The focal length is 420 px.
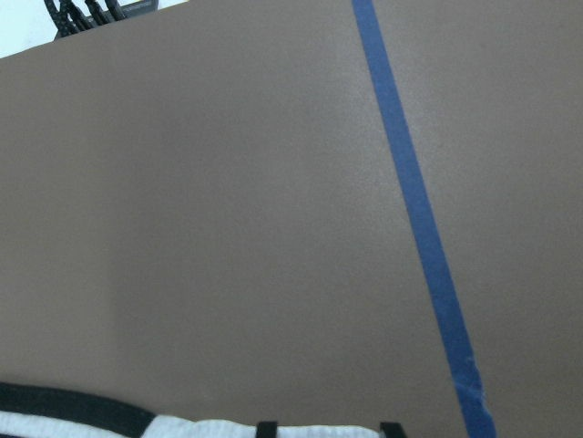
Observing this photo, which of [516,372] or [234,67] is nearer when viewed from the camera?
[516,372]

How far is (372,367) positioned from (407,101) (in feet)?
0.39

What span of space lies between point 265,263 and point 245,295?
0.02 metres

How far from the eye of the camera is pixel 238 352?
0.18 metres

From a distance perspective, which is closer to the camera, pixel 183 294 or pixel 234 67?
pixel 183 294

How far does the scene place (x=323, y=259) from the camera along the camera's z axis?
7.23 inches

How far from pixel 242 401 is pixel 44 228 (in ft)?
0.44

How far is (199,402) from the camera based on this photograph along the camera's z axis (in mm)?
175

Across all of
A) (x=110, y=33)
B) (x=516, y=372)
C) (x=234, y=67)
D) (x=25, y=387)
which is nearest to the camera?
(x=516, y=372)

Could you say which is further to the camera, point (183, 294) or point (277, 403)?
point (183, 294)

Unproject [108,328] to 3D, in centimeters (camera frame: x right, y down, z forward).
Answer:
(-8.4, 5.1, 19.2)

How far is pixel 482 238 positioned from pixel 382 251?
41mm

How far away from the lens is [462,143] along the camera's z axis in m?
0.19

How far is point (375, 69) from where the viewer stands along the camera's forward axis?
0.21 metres

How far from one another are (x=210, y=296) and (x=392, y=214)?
0.288ft

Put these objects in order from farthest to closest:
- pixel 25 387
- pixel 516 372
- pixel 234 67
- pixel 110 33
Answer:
pixel 110 33 > pixel 234 67 > pixel 25 387 > pixel 516 372

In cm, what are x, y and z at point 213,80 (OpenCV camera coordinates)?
(-4.2, -7.2, 22.1)

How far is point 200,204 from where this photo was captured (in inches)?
7.95

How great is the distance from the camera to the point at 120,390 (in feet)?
0.60

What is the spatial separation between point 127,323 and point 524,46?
22.3cm

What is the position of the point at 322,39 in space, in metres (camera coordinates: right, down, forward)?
(0.016, -0.091, 0.217)

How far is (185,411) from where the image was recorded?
175 millimetres

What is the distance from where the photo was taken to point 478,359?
0.531 feet
